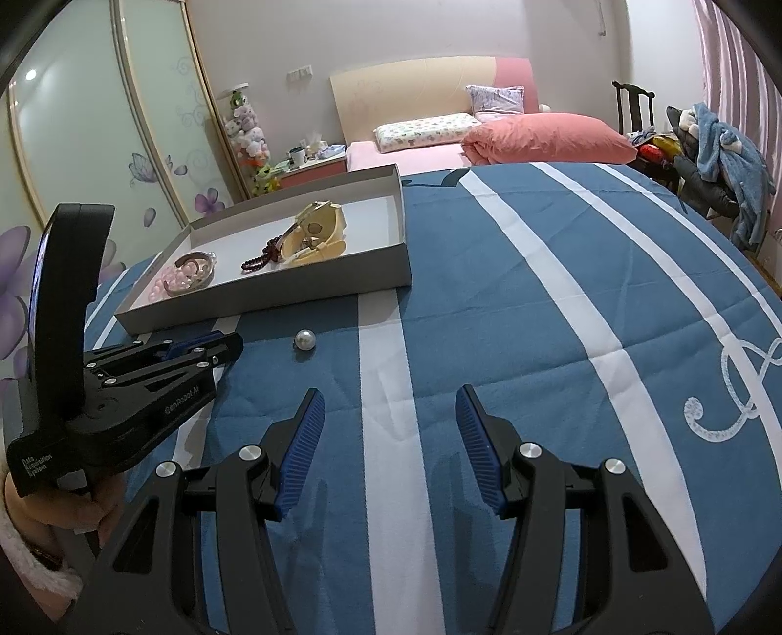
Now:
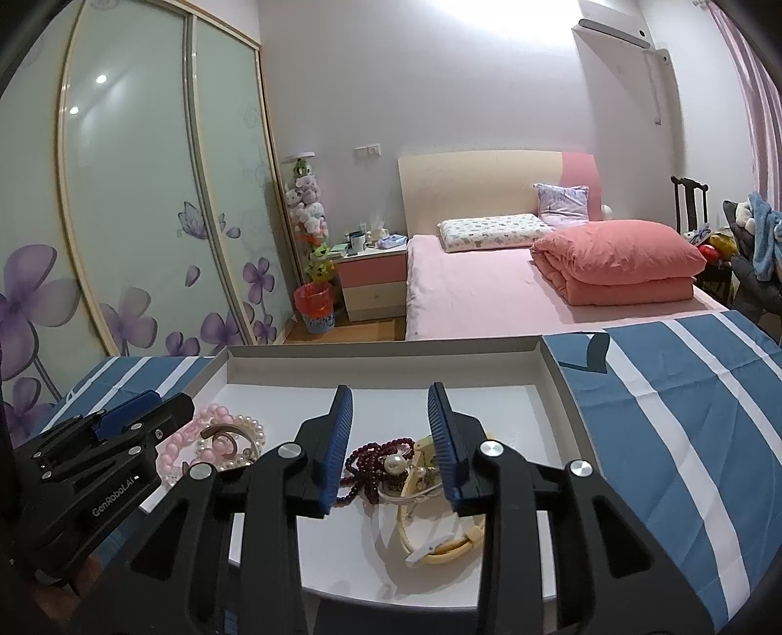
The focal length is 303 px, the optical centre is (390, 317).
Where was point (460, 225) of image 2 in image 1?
[393, 128]
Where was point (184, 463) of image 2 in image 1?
[165, 293]
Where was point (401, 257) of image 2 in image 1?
[340, 164]
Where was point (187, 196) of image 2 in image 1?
[134, 147]
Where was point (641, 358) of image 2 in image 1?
[492, 179]
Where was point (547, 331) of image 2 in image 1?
hidden
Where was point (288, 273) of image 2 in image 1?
[237, 199]
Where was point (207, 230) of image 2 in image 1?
[156, 173]
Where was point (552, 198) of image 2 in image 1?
[485, 98]
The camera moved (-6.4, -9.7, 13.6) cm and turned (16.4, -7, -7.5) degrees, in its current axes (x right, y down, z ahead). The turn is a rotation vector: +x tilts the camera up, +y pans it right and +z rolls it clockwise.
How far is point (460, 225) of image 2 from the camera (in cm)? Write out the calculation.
Match in image 1: (393, 128)
Lens distortion: too large to triangulate
Estimated depth ≈ 174.7 cm
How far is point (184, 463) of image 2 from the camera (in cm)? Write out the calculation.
Match in image 1: (165, 293)
Lens distortion: too large to triangulate
Estimated depth ≈ 18.8 cm
